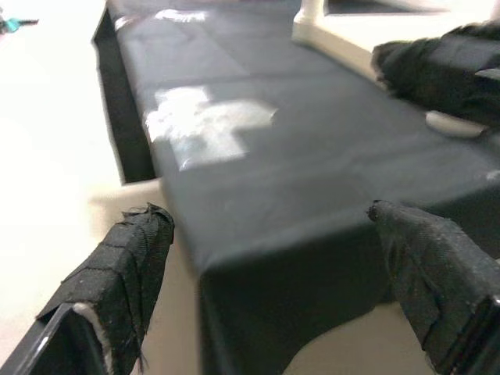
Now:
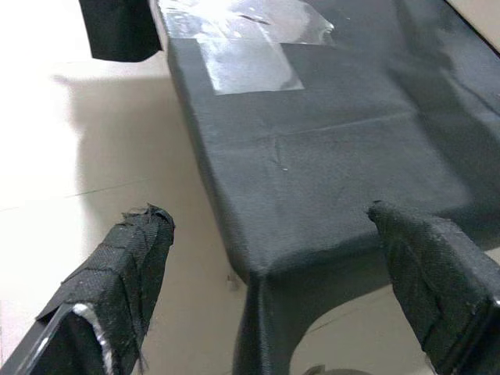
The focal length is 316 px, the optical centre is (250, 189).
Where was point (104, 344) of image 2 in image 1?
on the gripper
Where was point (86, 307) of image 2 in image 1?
on the gripper
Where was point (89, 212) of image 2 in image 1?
hidden
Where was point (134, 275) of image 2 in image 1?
on the gripper
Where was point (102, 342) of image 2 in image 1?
on the gripper
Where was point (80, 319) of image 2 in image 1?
on the gripper
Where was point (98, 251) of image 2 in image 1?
on the gripper
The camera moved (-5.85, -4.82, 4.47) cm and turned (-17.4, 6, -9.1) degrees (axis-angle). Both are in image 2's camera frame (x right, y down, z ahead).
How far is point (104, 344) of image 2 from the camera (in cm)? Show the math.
Match in image 1: it moves with the camera, so can't triangulate
Estimated depth ≈ 6.4 cm
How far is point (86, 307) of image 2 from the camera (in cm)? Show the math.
Match in image 1: it moves with the camera, so can't triangulate
Estimated depth ≈ 5.8 cm
